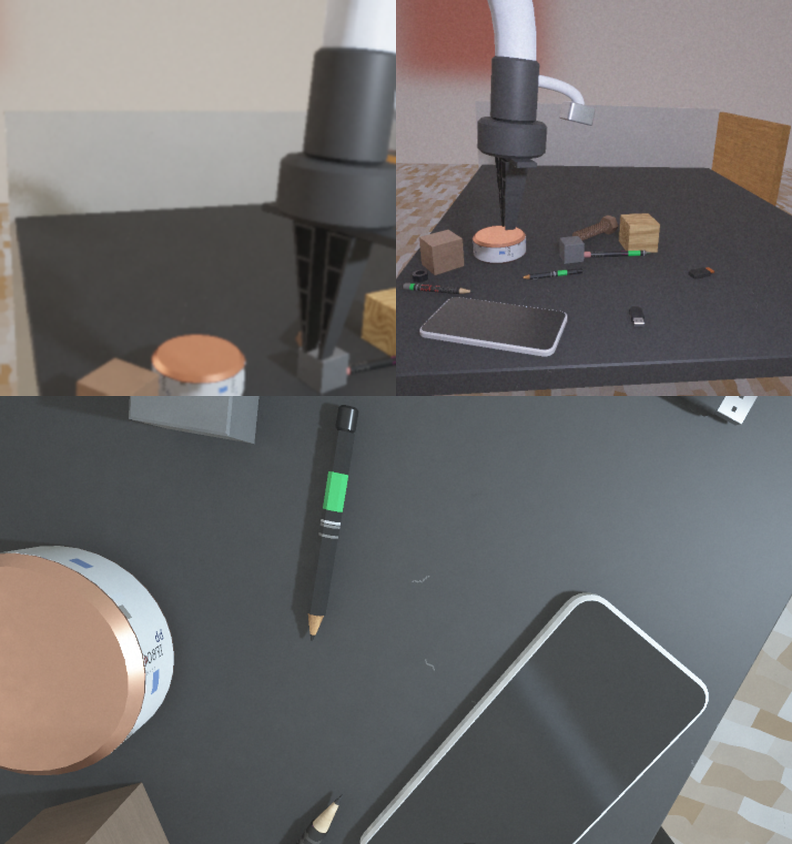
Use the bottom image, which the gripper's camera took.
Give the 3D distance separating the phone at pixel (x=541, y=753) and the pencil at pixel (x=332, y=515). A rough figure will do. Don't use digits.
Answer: Thirteen centimetres
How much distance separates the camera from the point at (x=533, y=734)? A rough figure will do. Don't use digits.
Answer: Twenty-four centimetres
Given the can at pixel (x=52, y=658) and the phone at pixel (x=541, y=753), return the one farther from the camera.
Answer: The phone
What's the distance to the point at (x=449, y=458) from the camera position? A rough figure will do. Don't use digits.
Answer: Twenty-two centimetres
